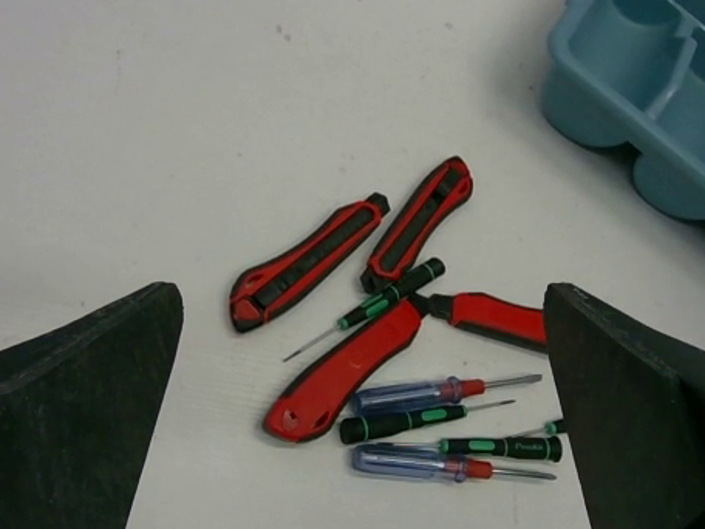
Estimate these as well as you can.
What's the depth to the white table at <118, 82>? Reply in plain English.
In this image, the depth of the white table at <118, 82> is roughly 0.460 m.

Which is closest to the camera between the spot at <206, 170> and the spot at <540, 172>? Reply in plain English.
The spot at <206, 170> and the spot at <540, 172> differ in depth, and the closer of them is the spot at <206, 170>.

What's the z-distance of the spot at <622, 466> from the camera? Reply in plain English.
The image puts the spot at <622, 466> at a depth of 0.102 m.

